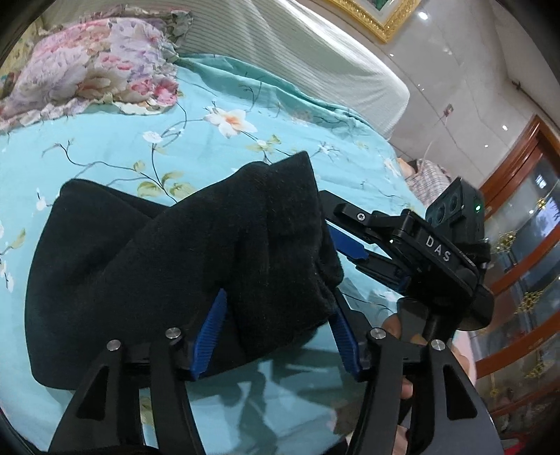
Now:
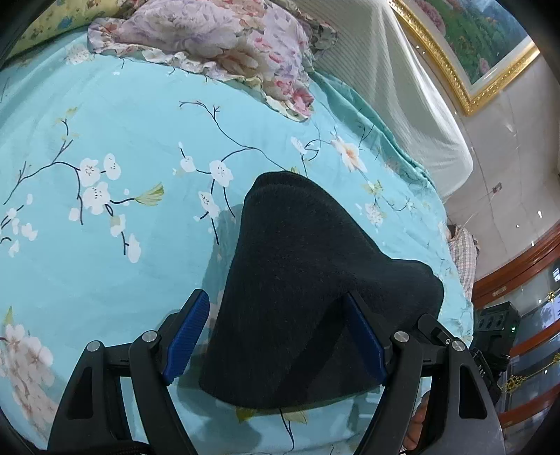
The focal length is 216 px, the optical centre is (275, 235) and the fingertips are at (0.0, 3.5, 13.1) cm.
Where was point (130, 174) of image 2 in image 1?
[8, 230]
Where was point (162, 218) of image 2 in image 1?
[25, 253]
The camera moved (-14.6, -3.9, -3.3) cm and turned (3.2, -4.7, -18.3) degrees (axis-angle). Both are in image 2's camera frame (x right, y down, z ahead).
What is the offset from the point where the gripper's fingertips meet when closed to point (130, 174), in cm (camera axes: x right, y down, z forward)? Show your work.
Match in image 1: (8, 230)
Lens distortion: too large to triangulate
Depth ≈ 14.4 cm
Right of the camera ≈ -11.9 cm
Down from the camera ≈ -5.0 cm
From the fingertips = (right, down, depth) - fingertips = (-11.9, -5.0, 14.4) - (0.0, 3.5, 13.1) = (-11.9, -8.5, 1.3) cm
If I closed now, would that point be between the fingertips? no
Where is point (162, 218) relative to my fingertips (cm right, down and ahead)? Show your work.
Match in image 1: (25, 253)
Lens distortion: too large to triangulate
Depth ≈ 14.8 cm
Right of the camera ≈ -8.5 cm
Down from the camera ≈ -1.3 cm
From the fingertips = (right, down, depth) - fingertips = (-8.5, -1.3, 14.8) - (0.0, 3.5, 13.1) = (-8.5, -4.8, 1.7) cm
If I closed now, would that point be between the fingertips? no
